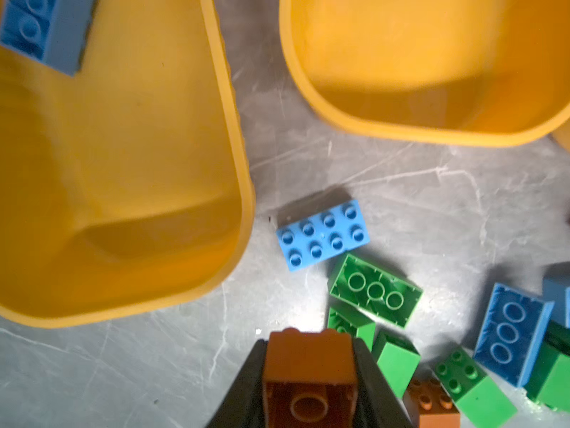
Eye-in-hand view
The small blue brick at column 518, row 314 lands on which side, left or right, if the image is flipped top-to-bottom? right
When the small blue brick at column 518, row 314 is dragged toward the photo's centre, which side of it leads, right or left? left
Which way should the small orange brick at column 433, row 412 slide to get farther from the centre of the photo, right or left? right
